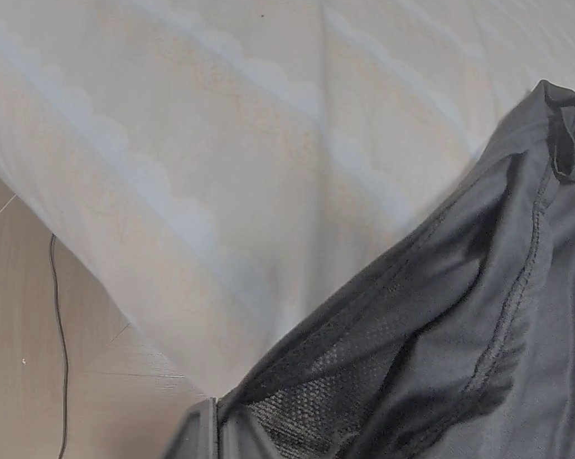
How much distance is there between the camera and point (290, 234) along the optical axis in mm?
115

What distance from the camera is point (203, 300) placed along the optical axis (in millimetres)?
105

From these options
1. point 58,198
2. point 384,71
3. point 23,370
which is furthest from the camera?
point 23,370

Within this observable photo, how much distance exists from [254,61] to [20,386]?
0.671 metres

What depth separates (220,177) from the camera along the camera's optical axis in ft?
0.375

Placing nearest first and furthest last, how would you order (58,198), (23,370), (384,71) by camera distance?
(58,198) → (384,71) → (23,370)

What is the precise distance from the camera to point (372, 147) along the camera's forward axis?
0.134 metres

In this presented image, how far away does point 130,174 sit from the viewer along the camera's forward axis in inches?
4.21

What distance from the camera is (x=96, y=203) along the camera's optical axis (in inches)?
4.05

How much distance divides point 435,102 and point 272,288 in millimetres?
137

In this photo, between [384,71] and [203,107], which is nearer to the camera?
[203,107]

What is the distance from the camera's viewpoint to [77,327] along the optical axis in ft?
1.395

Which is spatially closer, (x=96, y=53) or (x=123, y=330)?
(x=96, y=53)

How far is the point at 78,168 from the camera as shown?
104mm

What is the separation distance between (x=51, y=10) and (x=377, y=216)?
22.3cm

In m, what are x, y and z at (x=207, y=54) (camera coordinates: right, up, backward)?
(-0.035, 0.087, -0.129)

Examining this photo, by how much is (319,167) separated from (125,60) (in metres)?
0.108

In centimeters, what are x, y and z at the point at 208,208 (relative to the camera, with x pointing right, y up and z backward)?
(-3.0, 0.8, -11.0)

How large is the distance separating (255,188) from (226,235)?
22mm

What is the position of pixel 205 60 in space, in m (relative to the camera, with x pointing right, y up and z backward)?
(-0.036, 0.083, -0.127)

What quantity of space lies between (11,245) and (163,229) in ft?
1.996

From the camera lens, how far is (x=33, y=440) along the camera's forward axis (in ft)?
1.101

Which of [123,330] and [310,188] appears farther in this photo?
[123,330]
